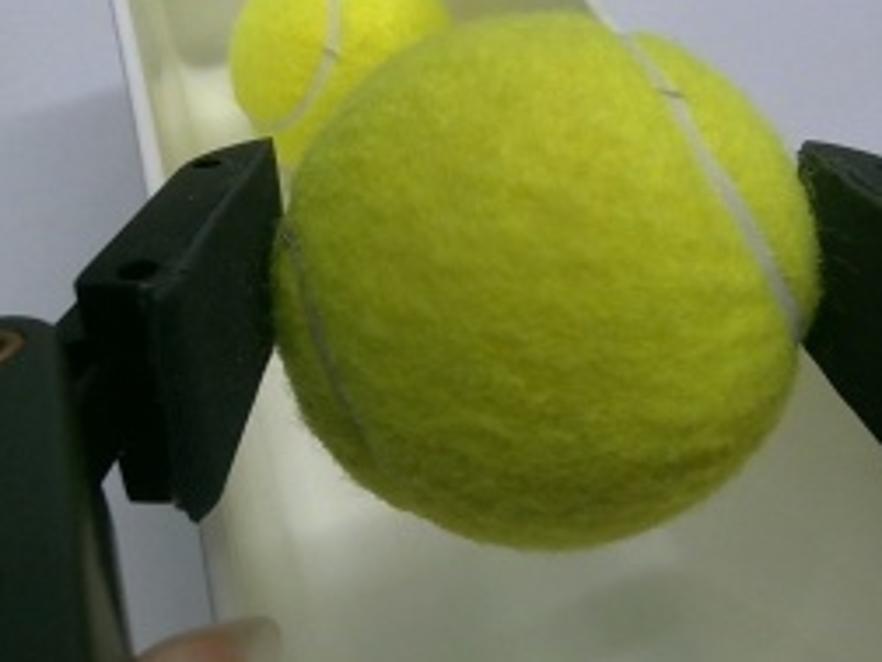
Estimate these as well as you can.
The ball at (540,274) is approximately 64 mm in width.
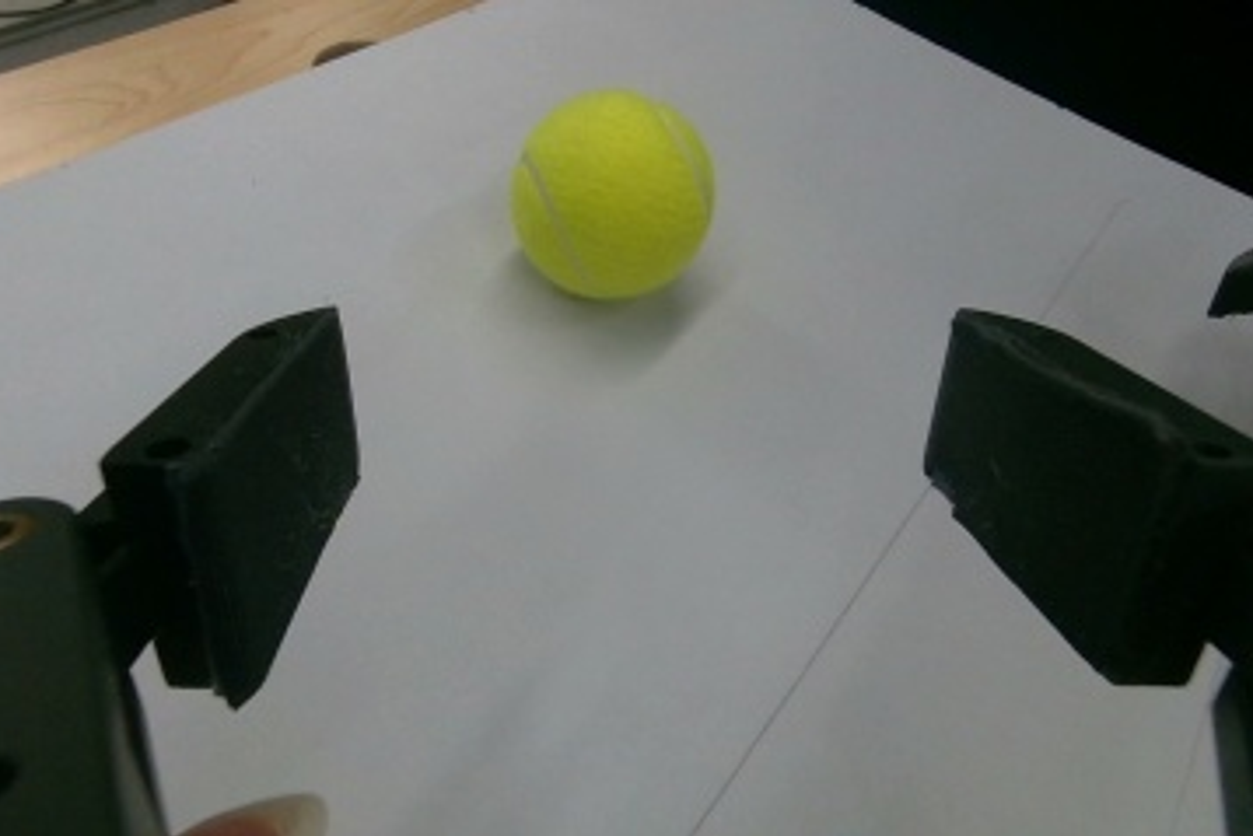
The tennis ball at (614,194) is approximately 62 mm in width.
